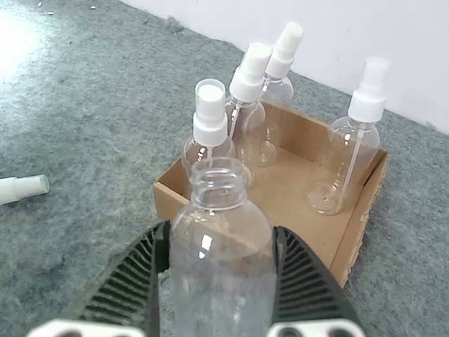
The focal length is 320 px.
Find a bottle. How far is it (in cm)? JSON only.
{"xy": [222, 262], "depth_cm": 12.3}
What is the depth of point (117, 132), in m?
0.348
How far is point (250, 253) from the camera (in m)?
0.123
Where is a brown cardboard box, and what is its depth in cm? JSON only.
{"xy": [334, 236], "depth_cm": 31.6}
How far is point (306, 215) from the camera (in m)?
0.329
